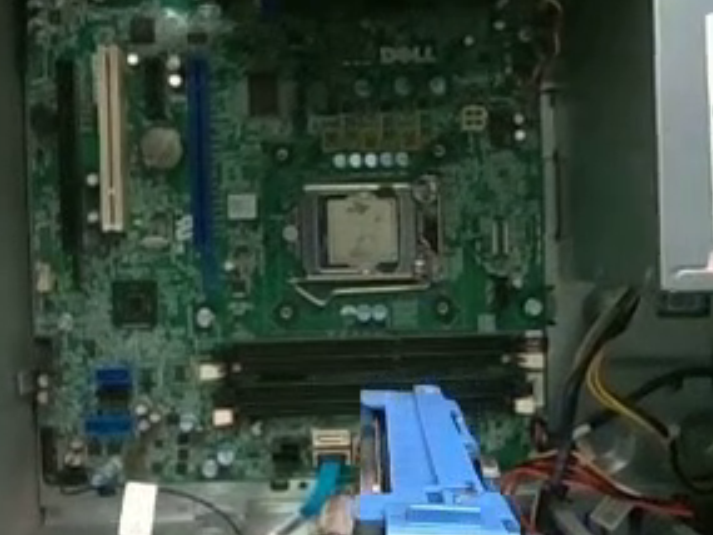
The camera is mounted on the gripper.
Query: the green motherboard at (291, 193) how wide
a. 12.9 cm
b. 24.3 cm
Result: b.
